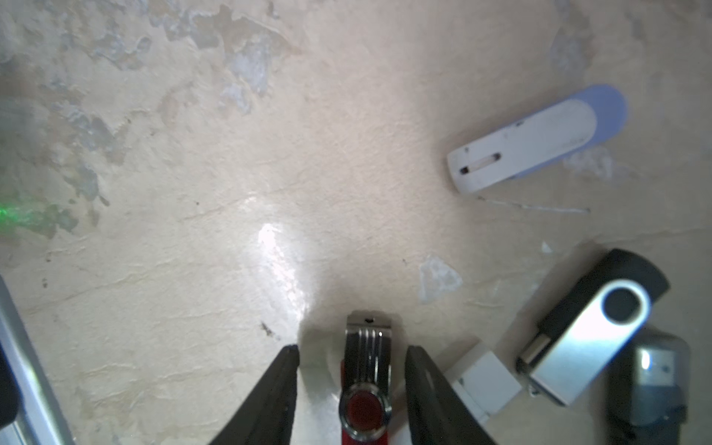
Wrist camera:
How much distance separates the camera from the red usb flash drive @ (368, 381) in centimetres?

9.1

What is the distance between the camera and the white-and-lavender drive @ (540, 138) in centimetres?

8.7

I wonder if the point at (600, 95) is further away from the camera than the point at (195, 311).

Nope.

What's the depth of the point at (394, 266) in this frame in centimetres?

10.1

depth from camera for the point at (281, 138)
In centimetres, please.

10.3

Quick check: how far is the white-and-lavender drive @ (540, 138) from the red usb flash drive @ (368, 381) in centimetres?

10.0

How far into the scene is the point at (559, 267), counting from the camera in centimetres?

9.6

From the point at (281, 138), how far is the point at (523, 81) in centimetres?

9.7

